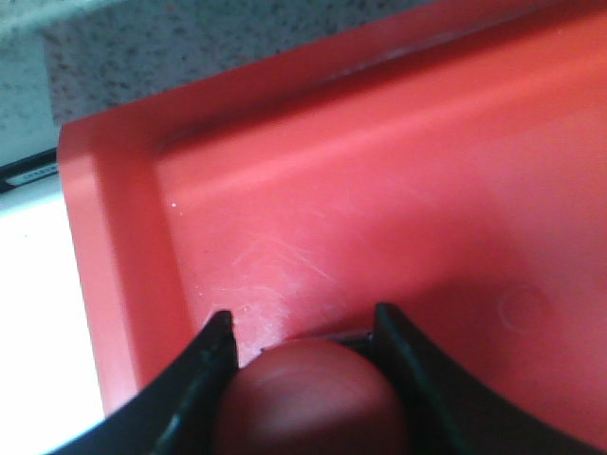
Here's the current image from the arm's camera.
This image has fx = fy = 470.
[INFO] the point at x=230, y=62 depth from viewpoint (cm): 13.5
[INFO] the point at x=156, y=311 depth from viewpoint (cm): 16.7
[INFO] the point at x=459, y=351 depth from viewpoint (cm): 16.1
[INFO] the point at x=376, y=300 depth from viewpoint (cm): 16.8
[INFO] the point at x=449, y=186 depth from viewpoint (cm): 17.5
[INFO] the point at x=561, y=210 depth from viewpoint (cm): 16.8
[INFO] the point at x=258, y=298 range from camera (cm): 17.3
